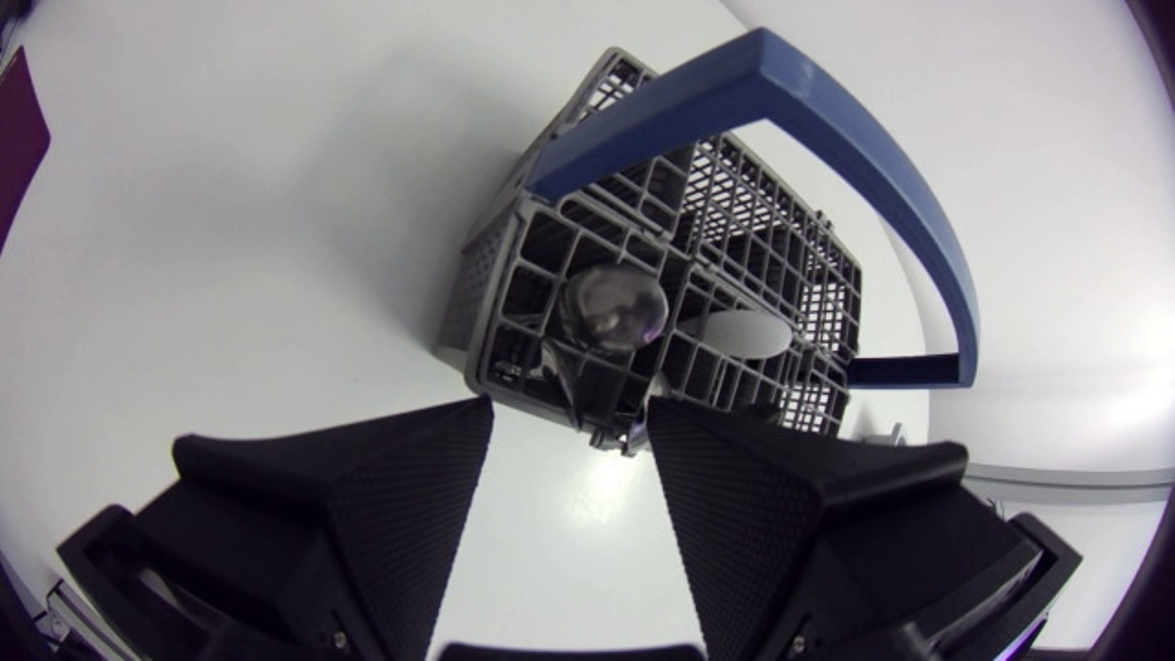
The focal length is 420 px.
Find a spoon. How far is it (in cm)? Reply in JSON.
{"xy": [623, 311], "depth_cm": 12.2}
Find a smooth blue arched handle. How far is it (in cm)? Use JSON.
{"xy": [850, 138], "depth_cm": 6.2}
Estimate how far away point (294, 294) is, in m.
0.195
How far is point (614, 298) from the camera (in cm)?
12.2
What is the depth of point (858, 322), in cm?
22.0
